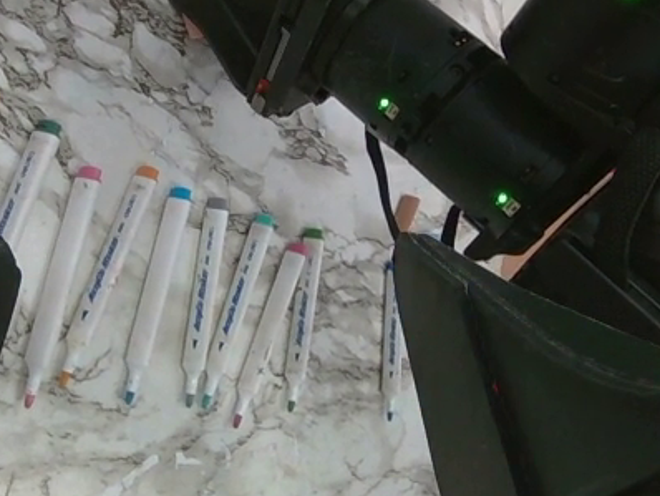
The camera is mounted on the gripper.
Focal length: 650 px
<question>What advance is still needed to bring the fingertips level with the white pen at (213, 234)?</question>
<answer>11.8 cm</answer>
